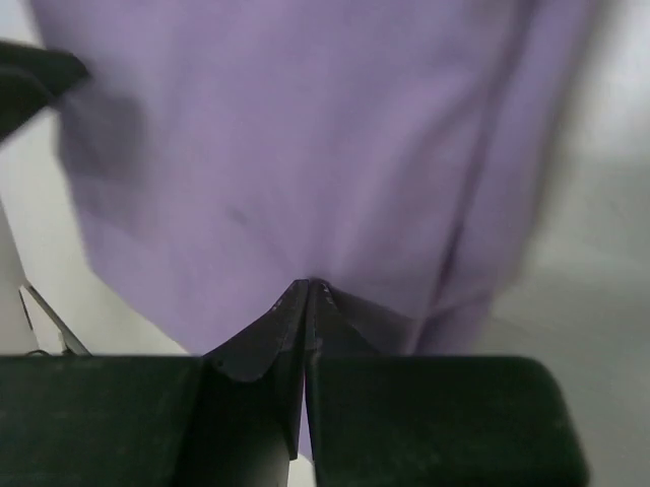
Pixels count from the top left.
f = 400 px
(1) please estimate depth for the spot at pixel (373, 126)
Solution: Approximately 0.127 m.
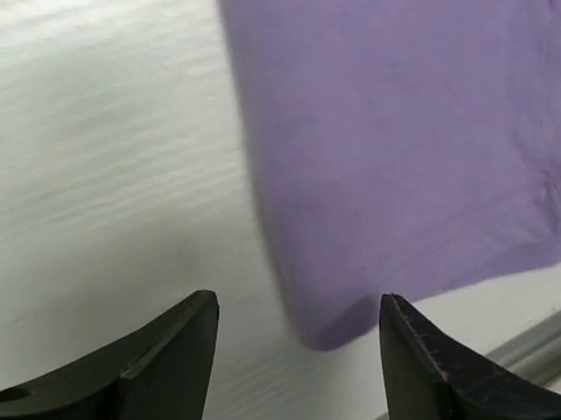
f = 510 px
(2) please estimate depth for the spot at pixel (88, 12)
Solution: Approximately 0.132 m.
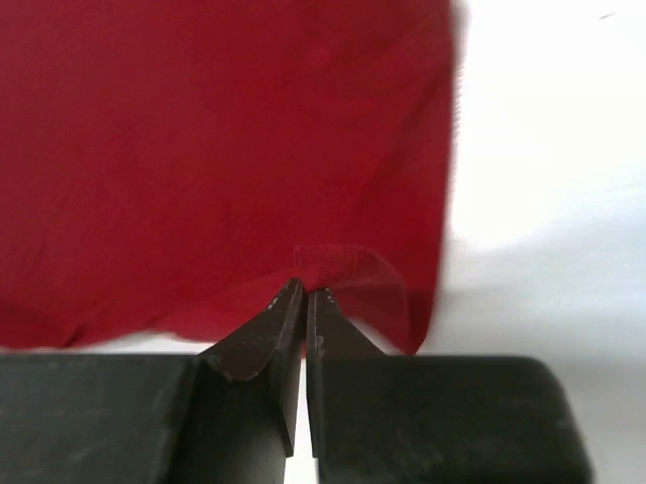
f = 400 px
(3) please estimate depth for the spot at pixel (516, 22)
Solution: Approximately 0.212 m.
